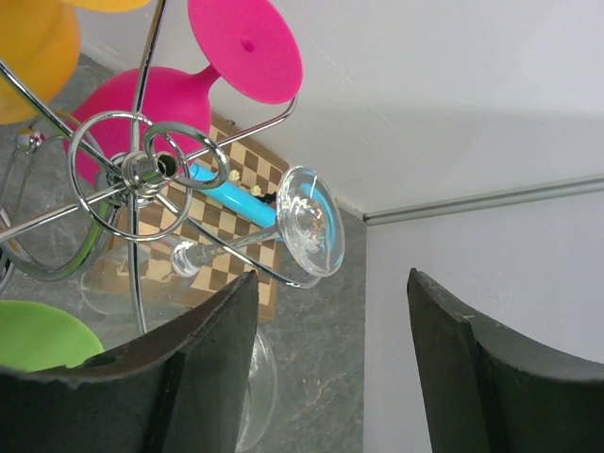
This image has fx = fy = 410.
distance from camera to point (391,425)? Use centimeters. Answer: 91.9
What depth does the camera see point (269,356) at? Use centimeters. Answer: 68.9
Given 40 centimeters, is point (133,116) nearer the camera than that? (Y/N) Answer: Y
